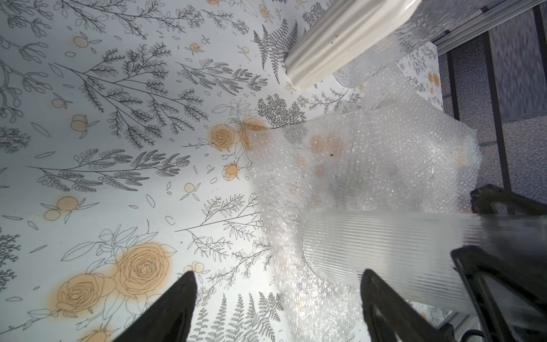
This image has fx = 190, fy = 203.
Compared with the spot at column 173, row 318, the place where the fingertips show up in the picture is higher.
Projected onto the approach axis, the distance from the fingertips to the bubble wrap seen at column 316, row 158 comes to 209 mm.
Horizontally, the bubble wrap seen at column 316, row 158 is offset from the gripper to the right.
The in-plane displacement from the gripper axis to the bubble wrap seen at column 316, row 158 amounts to 62 mm to the right and 31 mm down.
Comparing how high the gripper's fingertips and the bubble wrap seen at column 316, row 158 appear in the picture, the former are lower.
